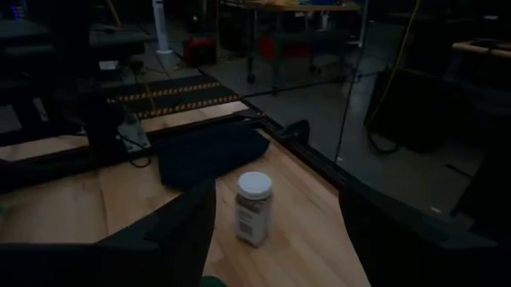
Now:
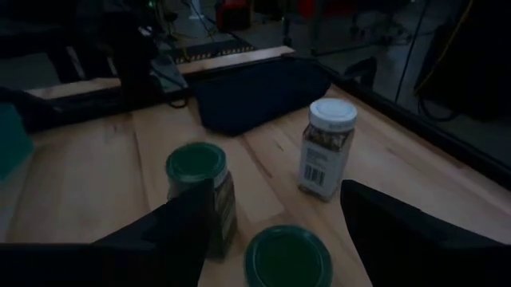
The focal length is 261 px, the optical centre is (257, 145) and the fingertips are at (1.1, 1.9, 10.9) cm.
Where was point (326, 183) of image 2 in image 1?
[254, 235]
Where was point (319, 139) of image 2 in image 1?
[245, 203]
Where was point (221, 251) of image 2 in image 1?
out of view
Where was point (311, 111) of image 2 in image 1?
[239, 183]
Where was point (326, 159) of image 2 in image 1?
[252, 218]
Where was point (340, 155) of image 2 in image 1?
[261, 215]
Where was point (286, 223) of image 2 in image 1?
[224, 267]
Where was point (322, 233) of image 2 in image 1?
[251, 275]
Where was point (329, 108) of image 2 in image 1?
[251, 182]
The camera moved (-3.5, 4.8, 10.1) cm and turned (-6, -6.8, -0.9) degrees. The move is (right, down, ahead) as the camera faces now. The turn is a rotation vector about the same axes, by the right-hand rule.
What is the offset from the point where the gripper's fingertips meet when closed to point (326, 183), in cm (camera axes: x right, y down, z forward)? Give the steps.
Match in image 1: (254, 235)
Lens distortion: small
Without the rotation = (254, 235) rotated by (6, 6.8, 0.9) degrees = (284, 206)
Disparity in x = 284 - 326 = -42 px
Pixels from centre = 284 - 257 = 27 px
Depth = (focal length * move right - pixels from centre * move ahead) / disparity = (261 * (-3.5) - 27 * 10.1) / (-42) = (-913.5 - 272.7) / (-42) = -1186.2 / (-42) = 28.2 cm
Right of the camera = (x - centre x) * depth / focal length = (326 - 257) * 28.2 / 261 = 7.5 cm
Down from the camera = (y - centre y) * depth / focal length = (183 - 145) * 28.2 / 261 = 4.1 cm
From the fingertips = (right, down, depth) - fingertips = (7.5, 4.1, 28.2) - (1.1, 1.9, 10.9) = (6.4, 2.2, 17.3) cm
If I closed now, would that point be between the fingertips? no
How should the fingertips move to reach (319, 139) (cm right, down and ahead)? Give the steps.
Match in image 1: (245, 203)
Lens distortion: small
Without the rotation = (245, 203) rotated by (6, 6.8, 0.9) degrees = (275, 175)
Disparity in x = 275 - 319 = -44 px
Pixels from centre = 275 - 257 = 18 px
Depth = (focal length * move right - pixels from centre * move ahead) / disparity = (261 * (-3.5) - 18 * 10.1) / (-44) = (-913.5 - 181.8) / (-44) = -1095.3 / (-44) = 24.9 cm
Right of the camera = (x - centre x) * depth / focal length = (319 - 257) * 24.9 / 261 = 5.9 cm
Down from the camera = (y - centre y) * depth / focal length = (139 - 145) * 24.9 / 261 = -0.6 cm
From the fingertips = (right, down, depth) - fingertips = (5.9, -0.6, 24.9) - (1.1, 1.9, 10.9) = (4.8, -2.5, 14.0) cm
If I closed now, would that point be between the fingertips? no
